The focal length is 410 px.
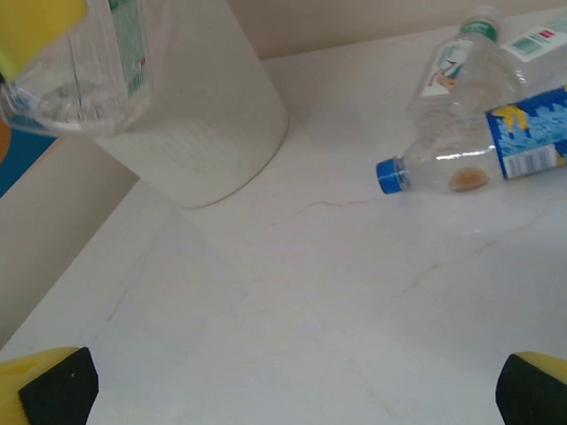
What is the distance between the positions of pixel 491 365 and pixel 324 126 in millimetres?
348

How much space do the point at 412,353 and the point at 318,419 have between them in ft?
0.275

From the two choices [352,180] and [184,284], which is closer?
[352,180]

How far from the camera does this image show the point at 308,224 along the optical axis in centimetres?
43.0

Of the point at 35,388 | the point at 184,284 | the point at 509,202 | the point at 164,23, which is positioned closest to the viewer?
the point at 35,388

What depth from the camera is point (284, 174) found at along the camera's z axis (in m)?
0.509

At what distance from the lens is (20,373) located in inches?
3.03

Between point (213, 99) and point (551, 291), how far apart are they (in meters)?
0.368

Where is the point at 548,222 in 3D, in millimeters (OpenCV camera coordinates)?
(194, 7, 297)

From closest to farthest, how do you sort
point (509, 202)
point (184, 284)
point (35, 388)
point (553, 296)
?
point (35, 388)
point (553, 296)
point (509, 202)
point (184, 284)

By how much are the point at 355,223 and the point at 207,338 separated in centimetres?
18.3

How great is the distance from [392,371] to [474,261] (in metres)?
0.104

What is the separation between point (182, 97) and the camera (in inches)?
17.36

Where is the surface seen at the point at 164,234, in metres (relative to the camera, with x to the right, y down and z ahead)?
(-0.163, 0.030, 0.570)

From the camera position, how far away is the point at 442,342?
284mm

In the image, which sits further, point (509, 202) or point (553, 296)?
point (509, 202)

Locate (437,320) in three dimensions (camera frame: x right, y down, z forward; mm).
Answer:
(112, 78, 296)

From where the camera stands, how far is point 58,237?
69.8cm

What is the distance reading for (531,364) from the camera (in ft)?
0.265

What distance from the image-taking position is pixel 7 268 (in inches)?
25.70

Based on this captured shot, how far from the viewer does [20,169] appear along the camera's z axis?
0.652m

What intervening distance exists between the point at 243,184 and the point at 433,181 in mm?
256
